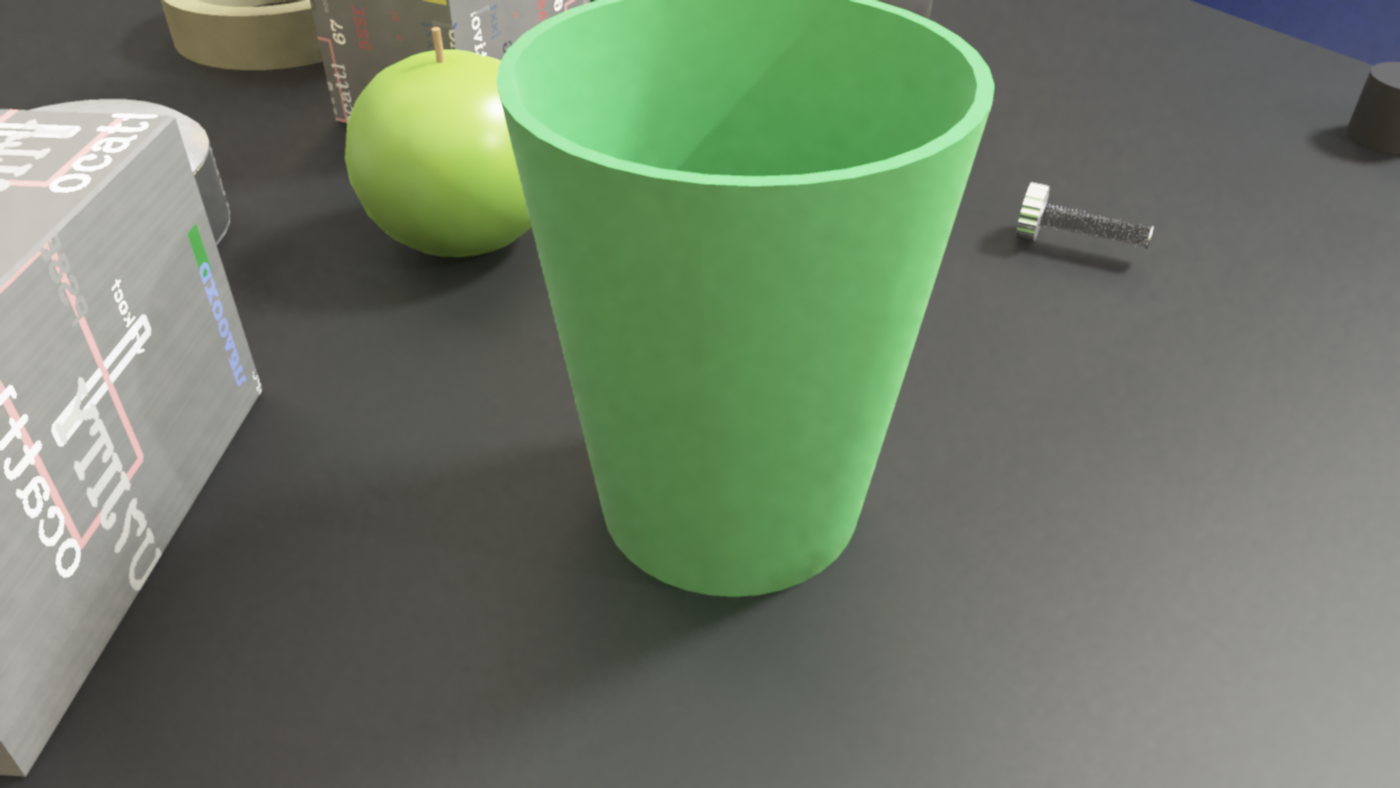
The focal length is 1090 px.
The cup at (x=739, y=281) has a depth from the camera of 183 mm.
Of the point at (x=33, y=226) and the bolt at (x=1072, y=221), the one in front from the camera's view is the point at (x=33, y=226).
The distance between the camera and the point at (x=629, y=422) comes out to 219 mm.
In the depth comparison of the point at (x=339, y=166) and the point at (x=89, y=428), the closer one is the point at (x=89, y=428).
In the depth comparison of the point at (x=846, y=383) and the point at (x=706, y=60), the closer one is the point at (x=846, y=383).
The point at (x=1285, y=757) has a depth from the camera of 220 mm.
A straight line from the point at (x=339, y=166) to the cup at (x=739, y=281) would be 278 mm long.
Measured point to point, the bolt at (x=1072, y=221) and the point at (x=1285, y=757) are 194 mm apart.
